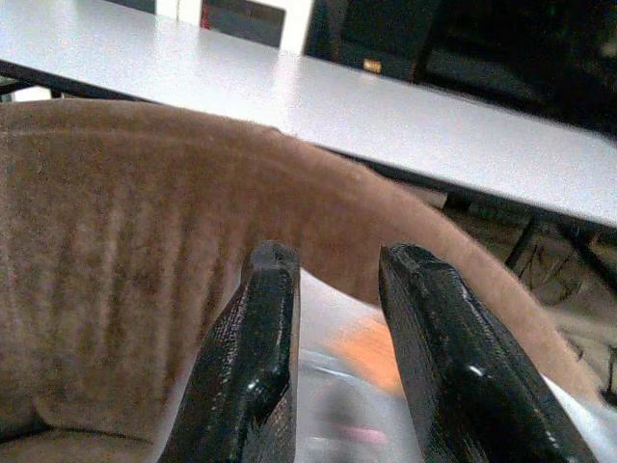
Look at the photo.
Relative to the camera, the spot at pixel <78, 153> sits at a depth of 39 centimeters.
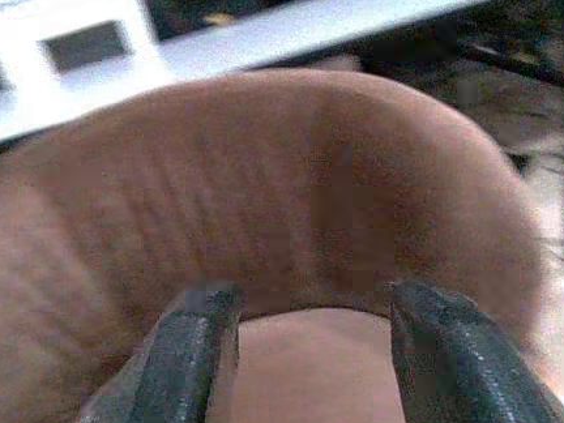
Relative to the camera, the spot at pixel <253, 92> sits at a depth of 82 centimeters.
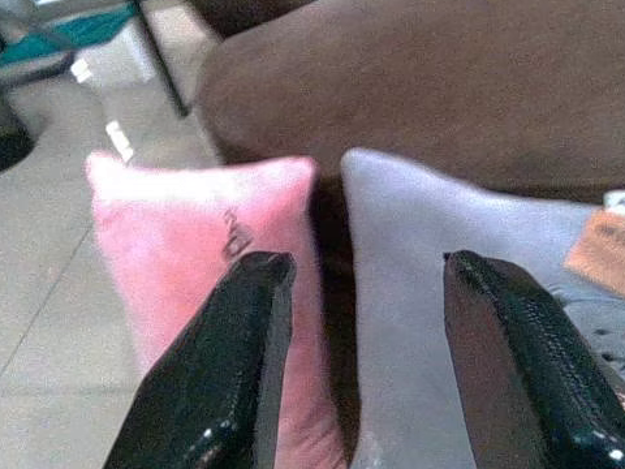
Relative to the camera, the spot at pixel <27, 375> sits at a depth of 81 centimeters.
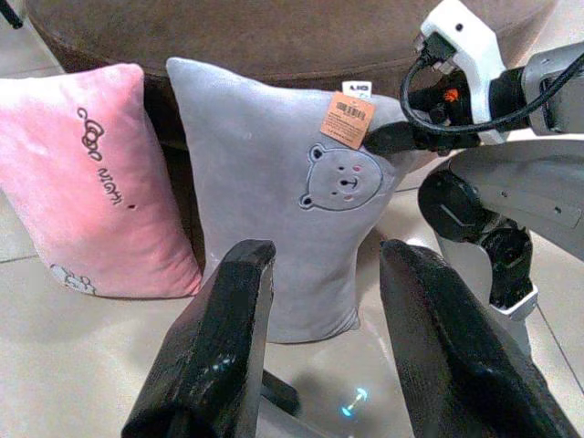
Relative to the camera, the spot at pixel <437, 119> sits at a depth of 30 centimeters.
